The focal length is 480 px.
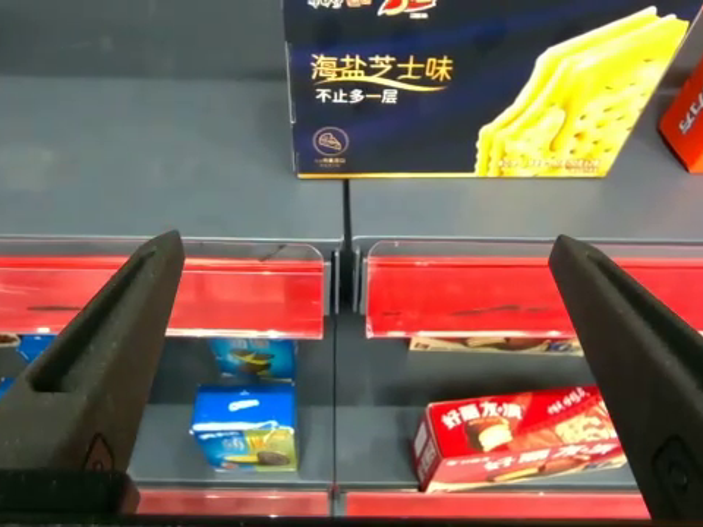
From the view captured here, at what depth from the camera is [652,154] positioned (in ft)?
0.841

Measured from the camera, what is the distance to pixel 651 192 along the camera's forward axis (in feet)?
0.780

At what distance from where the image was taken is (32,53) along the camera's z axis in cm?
32.3

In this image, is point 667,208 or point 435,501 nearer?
point 667,208

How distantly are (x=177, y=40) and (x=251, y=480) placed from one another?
0.444 m

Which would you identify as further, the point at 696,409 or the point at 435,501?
the point at 435,501

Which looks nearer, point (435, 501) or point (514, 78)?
point (514, 78)

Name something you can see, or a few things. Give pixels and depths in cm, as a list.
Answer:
- red price rails [239, 299]: 22.1 cm
- dark cracker box [485, 88]: 20.6 cm

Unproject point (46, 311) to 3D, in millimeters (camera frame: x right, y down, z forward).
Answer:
(-146, 23, 223)

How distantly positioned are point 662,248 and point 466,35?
12.7 centimetres

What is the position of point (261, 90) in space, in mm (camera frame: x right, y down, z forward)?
(-57, -109, 298)

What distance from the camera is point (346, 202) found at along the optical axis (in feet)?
0.772

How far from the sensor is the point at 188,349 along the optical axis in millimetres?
616

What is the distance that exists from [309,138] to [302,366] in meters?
0.437

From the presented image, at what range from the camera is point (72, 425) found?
0.069 meters

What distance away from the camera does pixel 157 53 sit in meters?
0.326

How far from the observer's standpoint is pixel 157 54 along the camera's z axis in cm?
32.5

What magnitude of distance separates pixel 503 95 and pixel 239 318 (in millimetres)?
155
